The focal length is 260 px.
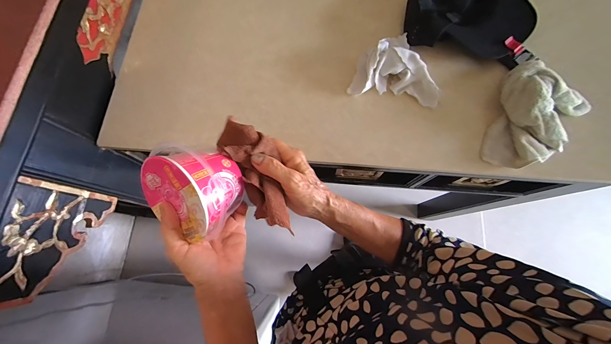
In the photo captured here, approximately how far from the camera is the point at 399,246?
0.357 m

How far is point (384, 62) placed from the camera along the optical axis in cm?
45.0

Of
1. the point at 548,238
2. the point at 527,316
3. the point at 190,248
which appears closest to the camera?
the point at 527,316

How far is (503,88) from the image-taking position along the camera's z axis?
1.421 feet

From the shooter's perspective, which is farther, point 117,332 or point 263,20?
point 117,332

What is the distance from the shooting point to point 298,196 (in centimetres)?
30.6

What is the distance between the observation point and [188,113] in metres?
0.474

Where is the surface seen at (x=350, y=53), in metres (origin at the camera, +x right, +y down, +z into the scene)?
(0.088, -0.229, 0.498)

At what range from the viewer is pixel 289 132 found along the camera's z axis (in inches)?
18.10

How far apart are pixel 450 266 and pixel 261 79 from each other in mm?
423

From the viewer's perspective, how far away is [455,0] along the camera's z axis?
495 mm

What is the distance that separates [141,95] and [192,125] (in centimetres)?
12.6

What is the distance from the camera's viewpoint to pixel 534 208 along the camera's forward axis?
121.3 cm

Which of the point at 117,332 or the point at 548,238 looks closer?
the point at 117,332

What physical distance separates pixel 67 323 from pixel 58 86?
3.395 ft

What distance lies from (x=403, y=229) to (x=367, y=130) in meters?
0.185

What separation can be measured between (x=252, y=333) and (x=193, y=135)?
0.329 meters

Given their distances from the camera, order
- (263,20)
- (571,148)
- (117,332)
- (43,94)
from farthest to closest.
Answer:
(117,332)
(263,20)
(571,148)
(43,94)

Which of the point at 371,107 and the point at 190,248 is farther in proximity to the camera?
the point at 371,107

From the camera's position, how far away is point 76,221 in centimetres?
45.6

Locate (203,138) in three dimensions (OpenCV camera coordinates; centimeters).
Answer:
(-18.0, -6.0, 45.6)

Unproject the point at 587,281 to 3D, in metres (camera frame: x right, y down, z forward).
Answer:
(1.437, 0.560, 1.317)

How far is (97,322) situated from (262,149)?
1.292m
